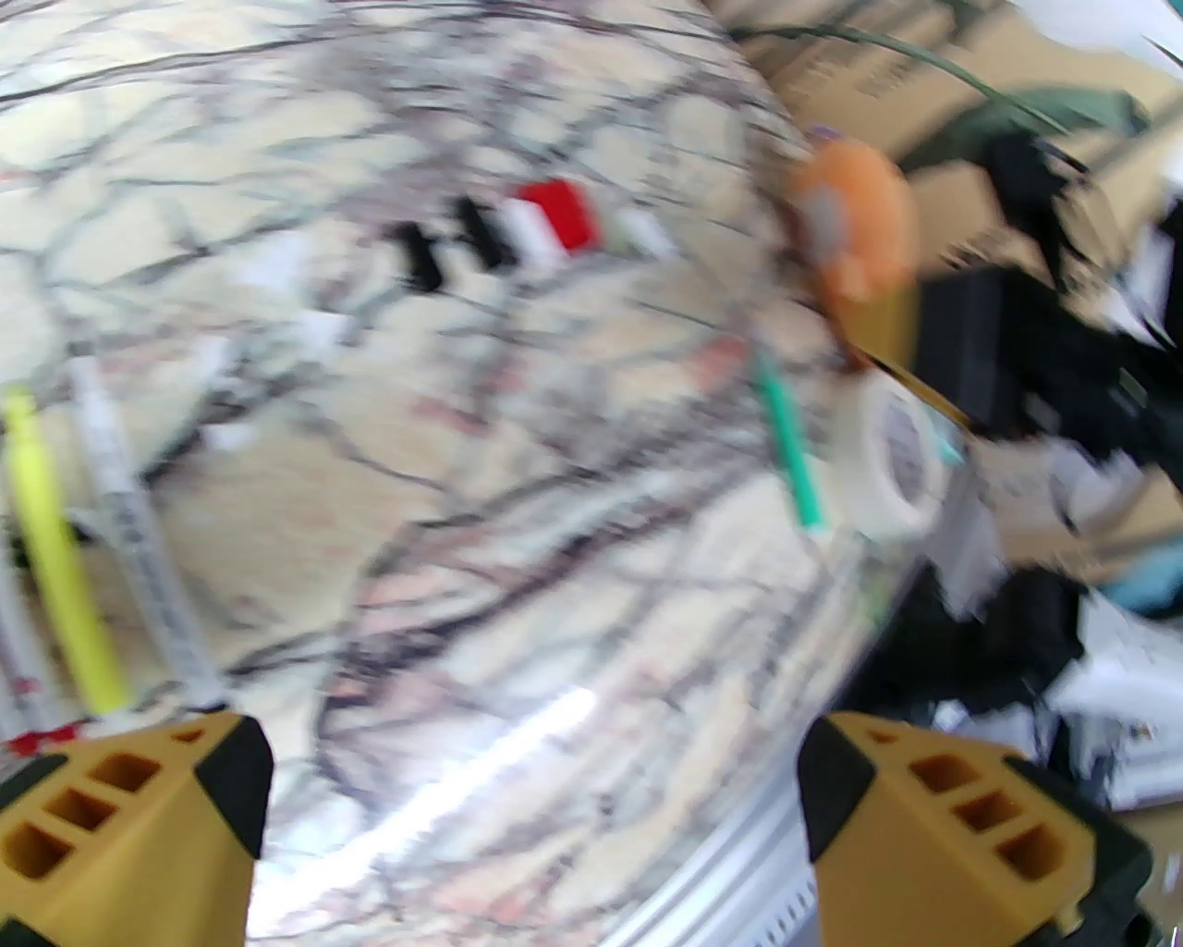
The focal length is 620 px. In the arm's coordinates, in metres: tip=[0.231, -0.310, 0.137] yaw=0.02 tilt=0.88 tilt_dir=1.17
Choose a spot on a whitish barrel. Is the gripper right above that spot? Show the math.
Whitish barrel: pixel (129, 526)
Going straight down, the gripper lands at: (345, 685)
Gap right in the picture ≈ -0.082 m
Gap up in the picture ≈ 0.048 m
Picture right, in the arm's axes = (cos(yaw), sin(yaw)) = (cos(0.02), sin(0.02)) = (1.000, 0.020)
Picture up, in the arm's axes = (-sin(yaw), cos(yaw)) = (-0.020, 1.000)
Move = gap right · picture right + gap up · picture up = -0.082 · (1.000, 0.020) + 0.048 · (-0.020, 1.000) = (-0.083, 0.046) m
New position = tip + move = (0.231, -0.310) + (-0.083, 0.046) = (0.148, -0.264) m
Length of the move = √((-0.083)² + 0.046²) = 0.095 m
Lined up (within 0.02 m)? 0.095 ≥ 0.02, so no
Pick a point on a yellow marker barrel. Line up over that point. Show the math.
Yellow marker barrel: pixel (55, 555)
Going straight down, the gripper lands at: (345, 685)
Gap right in the picture ≈ -0.107 m
Gap up in the picture ≈ 0.033 m
Picture right, in the arm's axes = (cos(yaw), sin(yaw)) = (cos(0.02), sin(0.02)) = (1.000, 0.020)
Picture up, in the arm's axes = (-sin(yaw), cos(yaw)) = (-0.020, 1.000)
Move = gap right · picture right + gap up · picture up = -0.107 · (1.000, 0.020) + 0.033 · (-0.020, 1.000) = (-0.108, 0.031) m
New position = tip + move = (0.231, -0.310) + (-0.108, 0.031) = (0.123, -0.279) m
Length of the move = √((-0.108)² + 0.031²) = 0.112 m
Lined up to begin with (within 0.02 m)? 0.112 ≥ 0.02, so no
